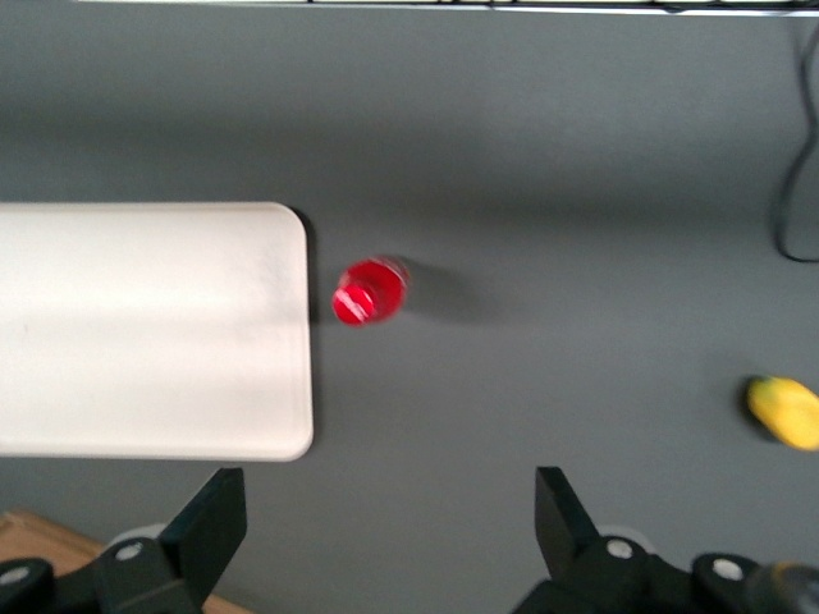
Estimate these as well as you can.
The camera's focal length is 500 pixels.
(1) Should the TCP slide left or right to align with the bottle seen at x=369, y=292? Reply in plain English.
Solution: The answer is left.
(2) Teleop question: on the wrist feed, do I drive up or down to aim at the bottle seen at x=369, y=292? Reply in plain English.
Solution: Go up.
(3) Fingertips: closer than 20 cm to the tray seen at x=155, y=330? Return a boolean.
Solution: False
(4) How far forward until the jaws are level with the bottle seen at x=369, y=292, in cm? Roughly is fine. Reply in plain English.
Solution: 17 cm forward.
